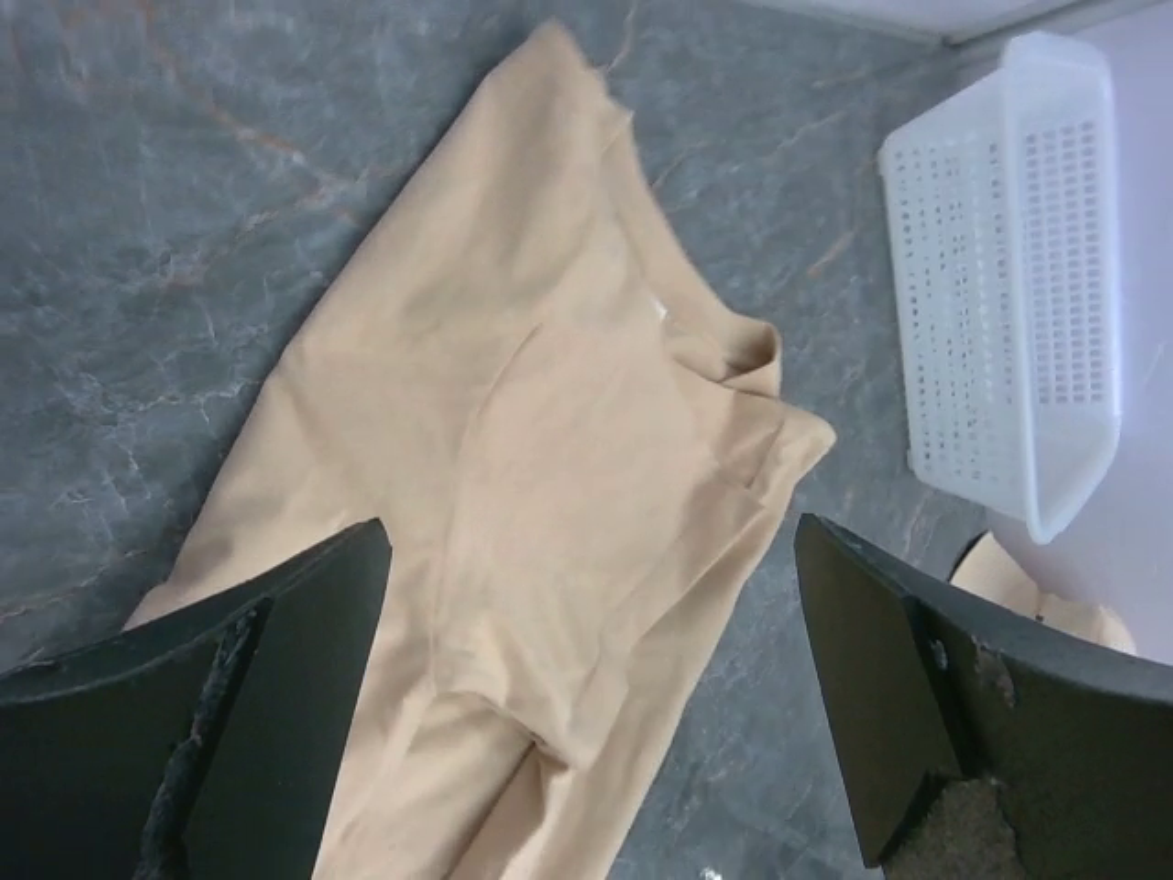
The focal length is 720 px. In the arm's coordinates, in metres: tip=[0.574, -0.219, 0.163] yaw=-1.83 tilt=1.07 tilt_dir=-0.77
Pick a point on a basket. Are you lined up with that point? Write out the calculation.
Basket: at (999, 182)
Where the gripper would land if lowered vertically: (326, 494)
Gap right in the picture: about 0.405 m
Gap up in the picture: about 0.184 m
Picture right, in the arm's axes = (cos(yaw), sin(yaw)) = (cos(-1.83), sin(-1.83)) = (-0.256, -0.967)
Picture up, in the arm's axes = (-sin(yaw), cos(yaw)) = (0.967, -0.256)
Move = gap right * picture right + gap up * picture up = 0.405 * (-0.256, -0.967) + 0.184 * (0.967, -0.256) = (0.074, -0.439) m
Goal = tip + move = (0.574, -0.219) + (0.074, -0.439) = (0.648, -0.658) m
Distance to move = sqrt(0.074^2 + (-0.439)^2) = 0.445 m
Lined up (within 0.02 m)? 0.445 >= 0.02, so no
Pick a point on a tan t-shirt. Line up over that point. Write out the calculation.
Tan t-shirt: at (519, 384)
Where the gripper would land if lowered vertically: (326, 494)
Gap right in the picture: about 0.083 m
Gap up in the picture: about 0.043 m
Picture right, in the arm's axes = (cos(yaw), sin(yaw)) = (cos(-1.83), sin(-1.83)) = (-0.256, -0.967)
Picture up, in the arm's axes = (-sin(yaw), cos(yaw)) = (0.967, -0.256)
Move = gap right * picture right + gap up * picture up = 0.083 * (-0.256, -0.967) + 0.043 * (0.967, -0.256) = (0.020, -0.091) m
Goal = tip + move = (0.574, -0.219) + (0.020, -0.091) = (0.594, -0.310) m
Distance to move = sqrt(0.020^2 + (-0.091)^2) = 0.093 m
Lined up to begin with (within 0.02 m)? 0.093 >= 0.02, so no
